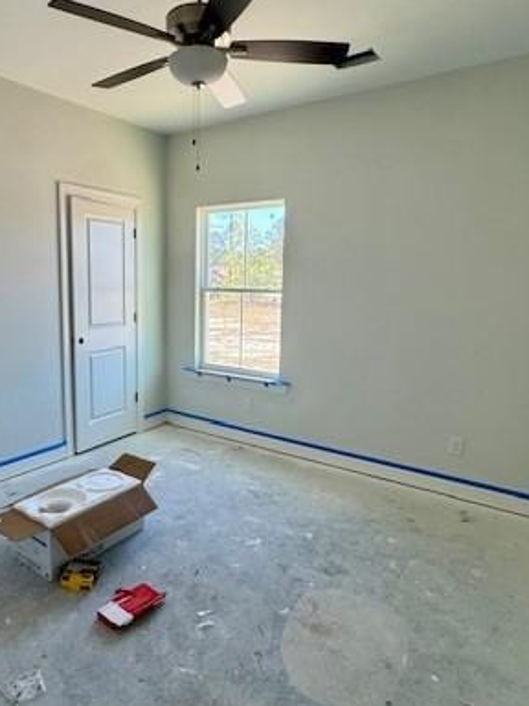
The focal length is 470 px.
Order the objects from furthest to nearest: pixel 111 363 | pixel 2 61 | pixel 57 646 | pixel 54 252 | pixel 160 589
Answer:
1. pixel 111 363
2. pixel 54 252
3. pixel 2 61
4. pixel 160 589
5. pixel 57 646

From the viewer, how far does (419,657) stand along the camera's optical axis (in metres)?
1.89

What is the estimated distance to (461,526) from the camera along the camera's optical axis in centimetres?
291

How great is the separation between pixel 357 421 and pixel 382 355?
519mm

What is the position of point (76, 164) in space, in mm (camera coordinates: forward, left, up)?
(3267, 1404, 1394)

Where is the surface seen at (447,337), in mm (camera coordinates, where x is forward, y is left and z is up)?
(3203, -1123, 105)

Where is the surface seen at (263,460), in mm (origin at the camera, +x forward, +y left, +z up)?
(3672, 41, -824)

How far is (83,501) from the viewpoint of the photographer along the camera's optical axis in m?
2.24

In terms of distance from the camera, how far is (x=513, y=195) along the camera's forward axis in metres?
2.94

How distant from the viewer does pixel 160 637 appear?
181 cm

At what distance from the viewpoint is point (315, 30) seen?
2448 millimetres

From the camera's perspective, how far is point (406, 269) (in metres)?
3.27

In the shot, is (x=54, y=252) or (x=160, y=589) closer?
(x=160, y=589)

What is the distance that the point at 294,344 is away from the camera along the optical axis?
12.2ft

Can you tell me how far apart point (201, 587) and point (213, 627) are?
254mm

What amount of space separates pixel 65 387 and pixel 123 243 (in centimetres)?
126

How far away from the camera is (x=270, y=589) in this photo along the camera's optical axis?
2.18 m

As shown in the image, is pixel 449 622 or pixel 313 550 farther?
pixel 313 550

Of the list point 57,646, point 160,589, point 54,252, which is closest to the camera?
point 57,646

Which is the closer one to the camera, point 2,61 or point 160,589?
point 160,589

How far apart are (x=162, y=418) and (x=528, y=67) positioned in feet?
12.0

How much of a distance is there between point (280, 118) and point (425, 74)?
1008mm

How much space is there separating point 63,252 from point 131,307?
80 centimetres
